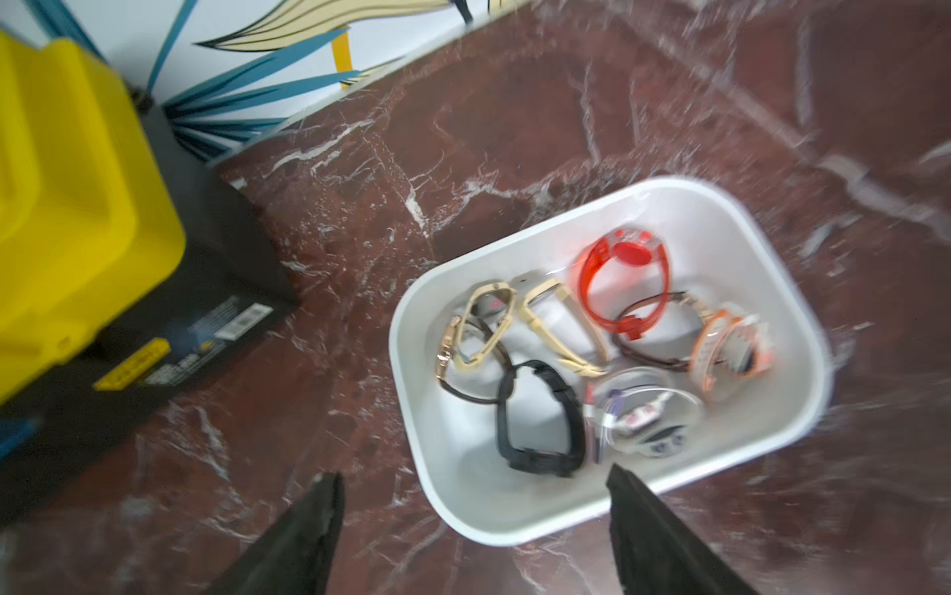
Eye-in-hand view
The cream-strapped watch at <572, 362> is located 164 millimeters from the end effector's fingertips.
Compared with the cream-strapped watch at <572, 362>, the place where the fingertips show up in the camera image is lower.
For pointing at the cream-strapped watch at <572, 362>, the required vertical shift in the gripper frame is down.
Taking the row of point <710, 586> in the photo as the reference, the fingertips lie above it.
